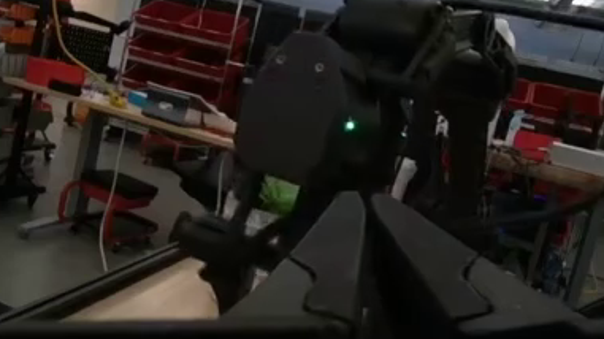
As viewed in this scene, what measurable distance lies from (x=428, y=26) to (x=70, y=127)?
3935 mm

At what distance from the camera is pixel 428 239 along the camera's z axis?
81 millimetres

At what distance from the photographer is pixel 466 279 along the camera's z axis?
6.9 centimetres

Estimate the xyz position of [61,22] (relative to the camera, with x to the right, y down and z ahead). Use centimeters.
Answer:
(-144.3, -88.1, 306.2)

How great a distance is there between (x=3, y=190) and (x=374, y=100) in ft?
10.93

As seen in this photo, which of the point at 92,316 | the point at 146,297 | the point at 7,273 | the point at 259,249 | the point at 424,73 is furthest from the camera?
the point at 7,273

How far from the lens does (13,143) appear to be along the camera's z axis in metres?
3.14

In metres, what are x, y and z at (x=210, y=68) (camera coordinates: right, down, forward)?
(-0.894, -0.987, 4.988)

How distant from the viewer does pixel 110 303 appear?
58.5 cm

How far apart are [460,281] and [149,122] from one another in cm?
275.6

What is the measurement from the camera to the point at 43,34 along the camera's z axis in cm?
295.1

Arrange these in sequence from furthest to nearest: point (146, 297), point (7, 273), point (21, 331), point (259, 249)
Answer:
point (7, 273) → point (146, 297) → point (259, 249) → point (21, 331)

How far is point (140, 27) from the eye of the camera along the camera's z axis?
198.20 inches

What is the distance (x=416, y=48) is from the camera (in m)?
0.29

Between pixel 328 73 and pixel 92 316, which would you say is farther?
pixel 92 316

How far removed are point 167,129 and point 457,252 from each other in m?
2.69

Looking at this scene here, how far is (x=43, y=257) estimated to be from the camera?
2518 millimetres

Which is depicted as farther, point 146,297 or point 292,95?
point 146,297

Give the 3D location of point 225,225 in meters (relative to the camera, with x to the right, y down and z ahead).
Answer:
(-0.048, 0.035, 0.330)

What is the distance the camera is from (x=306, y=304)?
6.3 cm

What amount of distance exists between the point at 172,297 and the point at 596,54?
16.843 feet

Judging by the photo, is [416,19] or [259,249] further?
[259,249]

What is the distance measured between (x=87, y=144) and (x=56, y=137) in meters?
0.65
